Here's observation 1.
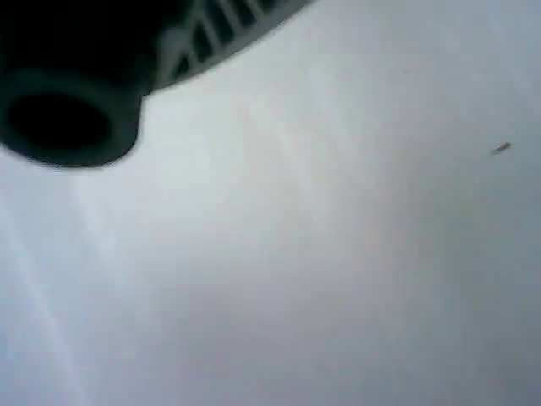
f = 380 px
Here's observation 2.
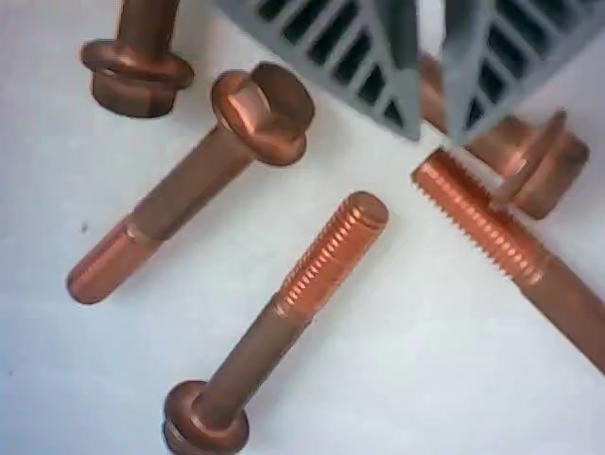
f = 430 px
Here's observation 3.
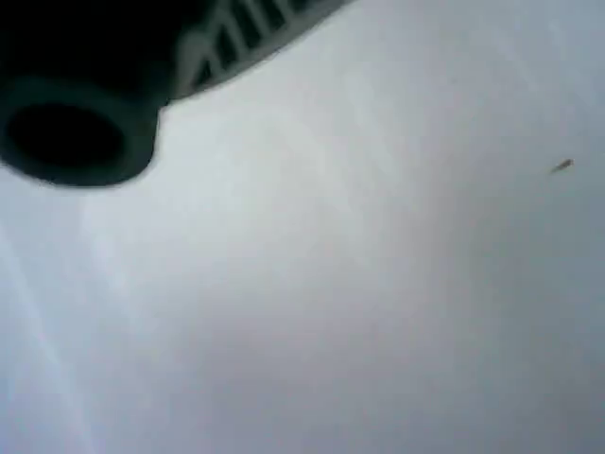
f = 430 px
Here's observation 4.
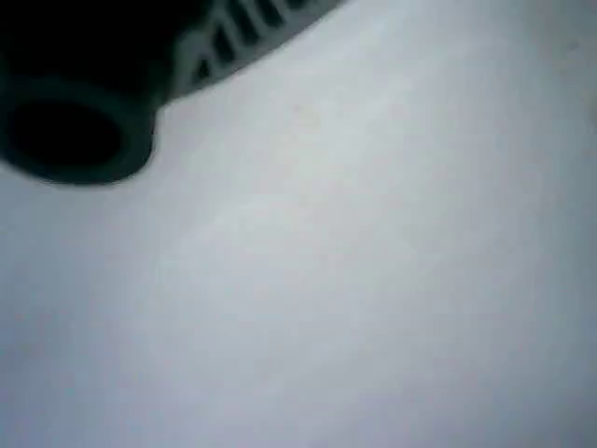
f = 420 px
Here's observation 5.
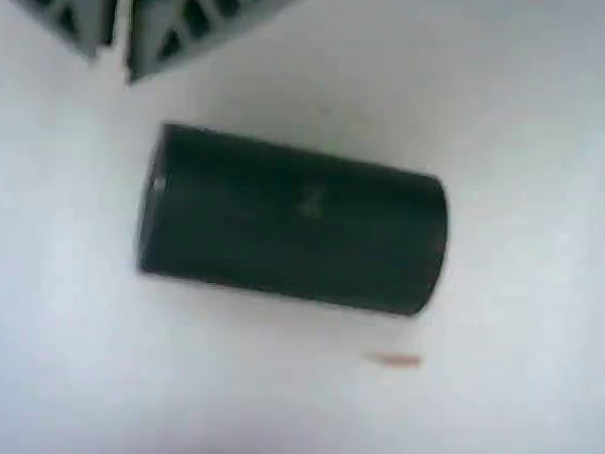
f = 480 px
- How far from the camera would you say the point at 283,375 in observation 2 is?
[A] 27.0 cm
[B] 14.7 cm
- [B]
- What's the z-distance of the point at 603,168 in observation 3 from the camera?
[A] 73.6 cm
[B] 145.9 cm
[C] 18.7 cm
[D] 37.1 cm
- [C]
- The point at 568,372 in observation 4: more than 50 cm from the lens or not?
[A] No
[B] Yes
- [A]
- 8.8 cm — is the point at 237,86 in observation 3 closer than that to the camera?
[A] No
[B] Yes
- [A]
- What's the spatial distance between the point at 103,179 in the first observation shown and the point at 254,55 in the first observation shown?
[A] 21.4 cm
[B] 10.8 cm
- [B]
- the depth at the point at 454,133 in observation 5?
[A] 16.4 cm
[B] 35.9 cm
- [A]
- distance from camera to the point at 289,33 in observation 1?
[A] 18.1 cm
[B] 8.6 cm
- [A]
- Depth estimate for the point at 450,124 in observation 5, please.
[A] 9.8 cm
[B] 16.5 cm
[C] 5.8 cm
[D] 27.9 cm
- [B]
